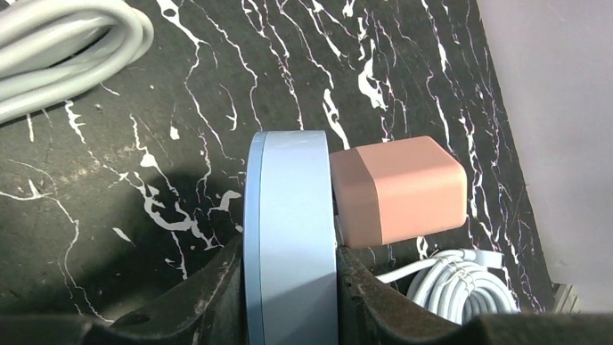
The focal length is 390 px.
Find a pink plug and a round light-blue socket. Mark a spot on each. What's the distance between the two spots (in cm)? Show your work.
Pink plug: pixel (398, 190), depth ≈ 13.0 cm
Round light-blue socket: pixel (291, 260), depth ≈ 11.3 cm
Gap in the image plane ≈ 4.2 cm
Depth gap = 13.0 − 11.3 = 1.7 cm
Total distance = √(gap in the image plane² + depth gap²) = √(4.2² + 1.7²) = 4.5 cm
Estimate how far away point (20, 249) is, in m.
0.163
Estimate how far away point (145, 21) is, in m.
0.164
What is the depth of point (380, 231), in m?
0.137
